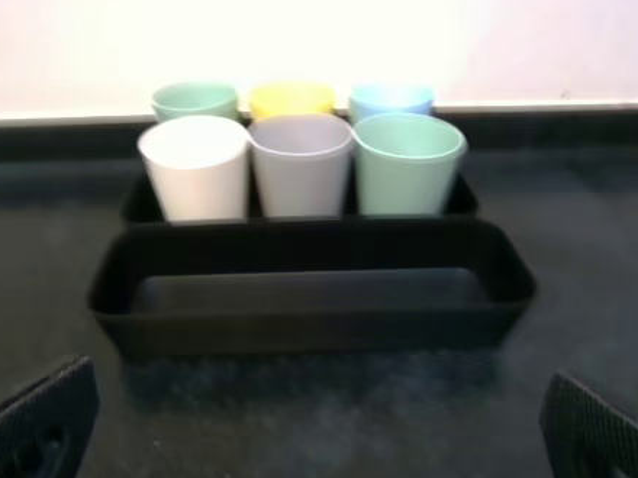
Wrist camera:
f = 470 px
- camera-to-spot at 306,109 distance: 393 mm
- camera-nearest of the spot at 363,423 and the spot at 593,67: the spot at 363,423
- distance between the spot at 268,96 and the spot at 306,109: 36 mm
